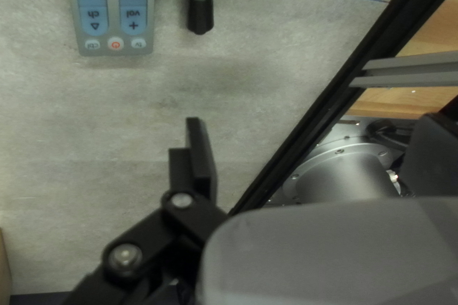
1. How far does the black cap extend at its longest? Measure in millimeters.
22
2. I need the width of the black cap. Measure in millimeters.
16
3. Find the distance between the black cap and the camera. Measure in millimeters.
221
